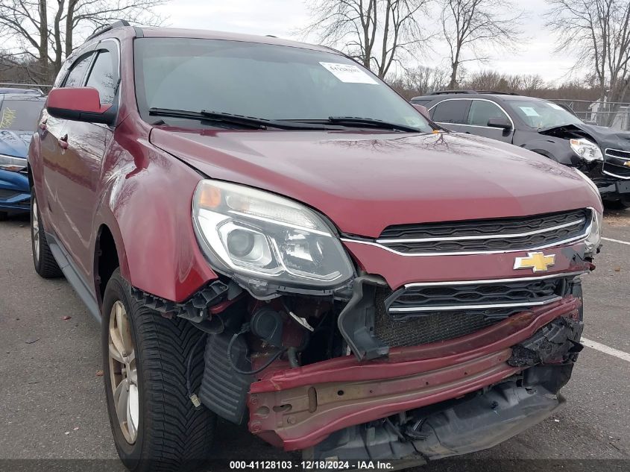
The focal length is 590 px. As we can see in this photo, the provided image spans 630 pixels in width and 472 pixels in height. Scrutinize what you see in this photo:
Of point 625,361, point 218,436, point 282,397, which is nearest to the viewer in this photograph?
point 282,397

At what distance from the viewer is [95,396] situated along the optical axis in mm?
3111

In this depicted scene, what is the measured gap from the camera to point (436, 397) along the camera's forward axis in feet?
6.25

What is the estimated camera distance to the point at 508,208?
2025 mm

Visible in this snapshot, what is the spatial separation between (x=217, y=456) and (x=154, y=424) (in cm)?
51

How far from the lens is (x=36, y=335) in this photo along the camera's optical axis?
3.94 m

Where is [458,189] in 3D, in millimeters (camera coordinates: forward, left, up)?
(2035, -494, 161)

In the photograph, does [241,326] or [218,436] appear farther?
[218,436]

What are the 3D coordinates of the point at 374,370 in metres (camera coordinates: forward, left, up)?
(1.83, -0.18, -0.41)

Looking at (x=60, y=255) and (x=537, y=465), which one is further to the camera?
(x=60, y=255)

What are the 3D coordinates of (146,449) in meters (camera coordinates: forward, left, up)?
(2.14, 0.61, -0.77)

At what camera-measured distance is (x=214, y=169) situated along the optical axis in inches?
80.4

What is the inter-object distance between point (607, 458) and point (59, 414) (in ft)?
8.47

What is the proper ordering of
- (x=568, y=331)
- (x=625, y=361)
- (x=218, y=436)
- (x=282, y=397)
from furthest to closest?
(x=625, y=361) > (x=218, y=436) > (x=568, y=331) > (x=282, y=397)

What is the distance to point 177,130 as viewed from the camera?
99.0 inches

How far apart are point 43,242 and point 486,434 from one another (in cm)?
408

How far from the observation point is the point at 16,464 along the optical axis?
2471mm

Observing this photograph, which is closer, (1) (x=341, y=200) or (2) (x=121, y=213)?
(1) (x=341, y=200)

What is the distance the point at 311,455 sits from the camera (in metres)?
1.85

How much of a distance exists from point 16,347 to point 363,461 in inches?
109

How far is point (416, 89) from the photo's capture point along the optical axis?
32.7 meters

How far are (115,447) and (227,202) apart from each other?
4.37ft

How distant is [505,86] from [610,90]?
5774 mm
